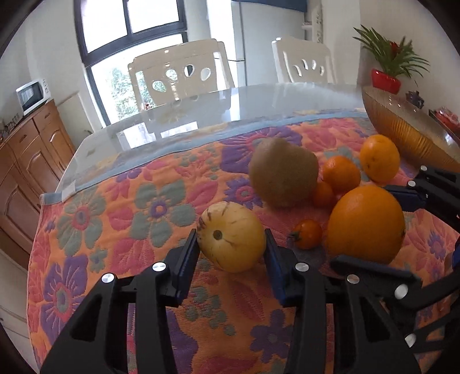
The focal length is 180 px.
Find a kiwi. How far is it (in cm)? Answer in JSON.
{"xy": [283, 170], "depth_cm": 12.9}
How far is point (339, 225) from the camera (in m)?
0.088
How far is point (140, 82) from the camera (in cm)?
47.8
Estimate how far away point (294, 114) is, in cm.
29.8
